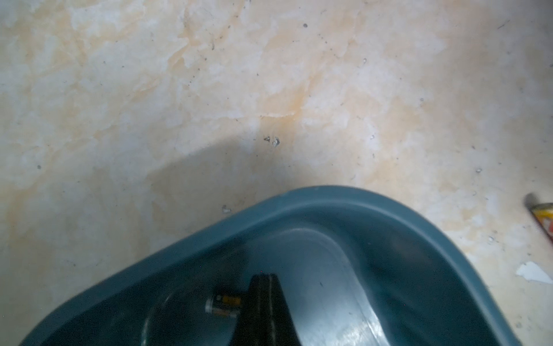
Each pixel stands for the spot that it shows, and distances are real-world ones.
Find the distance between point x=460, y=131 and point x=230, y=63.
roughly 16.8 centimetres

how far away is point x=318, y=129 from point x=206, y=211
roughly 9.3 centimetres

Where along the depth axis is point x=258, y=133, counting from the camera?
roughly 13.7 centimetres

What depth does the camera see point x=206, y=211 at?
roughly 12.9 centimetres

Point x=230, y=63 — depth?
roughly 14.6 centimetres

